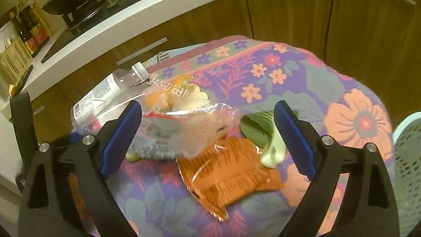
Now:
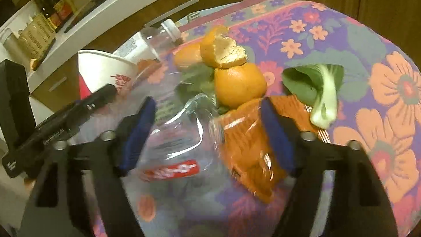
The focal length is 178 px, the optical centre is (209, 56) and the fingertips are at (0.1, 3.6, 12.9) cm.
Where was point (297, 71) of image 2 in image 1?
[251, 119]
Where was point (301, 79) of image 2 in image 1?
[255, 126]
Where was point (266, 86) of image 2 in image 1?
[226, 128]
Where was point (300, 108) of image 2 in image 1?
[254, 150]
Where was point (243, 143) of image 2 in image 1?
[202, 171]
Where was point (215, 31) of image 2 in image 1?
[181, 77]
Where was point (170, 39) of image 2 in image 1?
[140, 81]
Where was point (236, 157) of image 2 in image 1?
[196, 182]
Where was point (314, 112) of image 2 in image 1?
[264, 154]
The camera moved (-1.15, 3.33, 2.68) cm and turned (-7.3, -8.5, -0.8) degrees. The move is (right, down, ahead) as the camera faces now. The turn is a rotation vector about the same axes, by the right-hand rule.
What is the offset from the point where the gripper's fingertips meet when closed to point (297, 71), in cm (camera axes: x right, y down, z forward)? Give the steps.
Match in image 1: (251, 119)
Lens distortion: too large to triangulate
Depth by eye ~ 16.9 cm
Right of the camera ~ 9.2 cm
Down from the camera ~ 1.5 cm
From the fingertips = (right, down, depth) - fingertips = (9.2, 1.5, 16.9) - (0.1, 3.6, 12.9) = (9.1, -2.1, 4.0) cm
If I closed now, would that point be between the fingertips? no
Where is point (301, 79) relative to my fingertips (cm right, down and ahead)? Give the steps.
Match in image 1: (255, 126)
Lens distortion: too large to triangulate
Depth by eye ~ 16.3 cm
Right of the camera ~ 9.4 cm
Down from the camera ~ 2.3 cm
From the fingertips = (right, down, depth) - fingertips = (9.4, 2.3, 16.3) - (0.1, 3.6, 12.9) = (9.3, -1.3, 3.4) cm
If I closed now, would that point be between the fingertips? no
